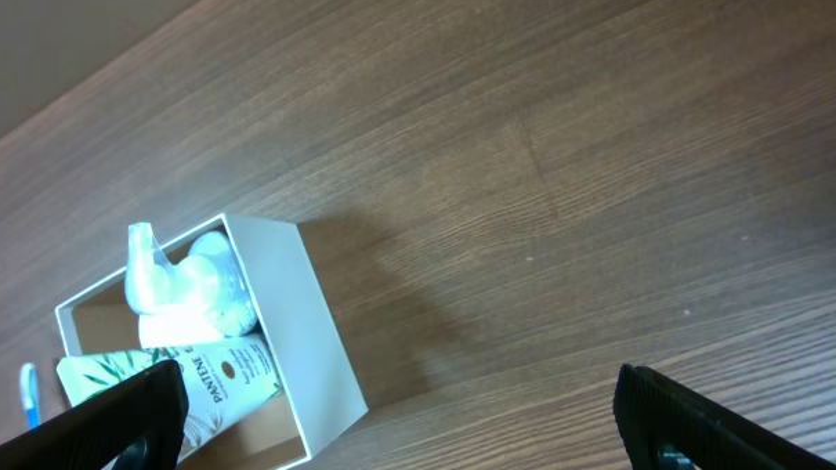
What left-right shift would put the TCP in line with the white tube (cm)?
left: 13.1 cm
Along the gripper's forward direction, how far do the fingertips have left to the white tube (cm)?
17.0 cm
